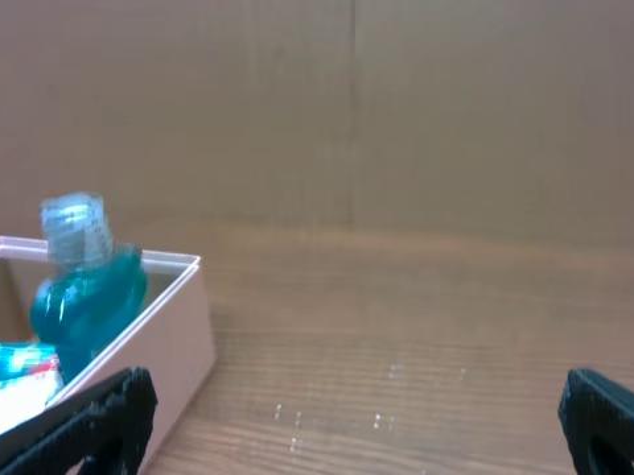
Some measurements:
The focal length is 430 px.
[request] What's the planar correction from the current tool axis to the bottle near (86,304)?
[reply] Left by 14.9 centimeters; down by 6.2 centimeters.
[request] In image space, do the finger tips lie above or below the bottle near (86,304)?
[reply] Below.
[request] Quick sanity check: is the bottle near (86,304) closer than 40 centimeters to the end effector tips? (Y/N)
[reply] Y.
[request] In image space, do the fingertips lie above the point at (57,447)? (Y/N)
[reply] Y.
